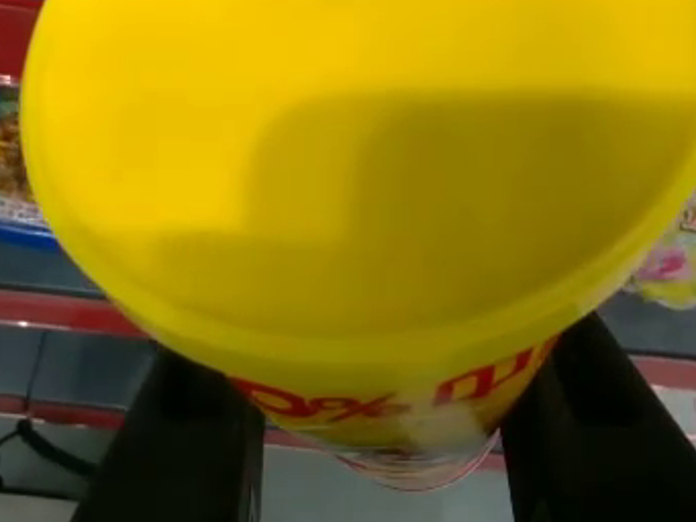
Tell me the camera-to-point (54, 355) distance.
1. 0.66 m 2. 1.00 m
2
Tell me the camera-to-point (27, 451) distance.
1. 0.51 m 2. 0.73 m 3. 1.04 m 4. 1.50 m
3
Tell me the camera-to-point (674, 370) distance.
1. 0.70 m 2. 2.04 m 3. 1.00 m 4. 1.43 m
1
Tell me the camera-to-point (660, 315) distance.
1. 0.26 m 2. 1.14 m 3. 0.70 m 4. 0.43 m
3
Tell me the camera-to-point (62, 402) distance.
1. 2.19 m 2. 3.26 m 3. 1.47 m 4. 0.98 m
4
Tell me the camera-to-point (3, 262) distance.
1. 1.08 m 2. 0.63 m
2
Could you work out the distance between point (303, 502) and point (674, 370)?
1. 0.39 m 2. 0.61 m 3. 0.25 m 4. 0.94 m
2
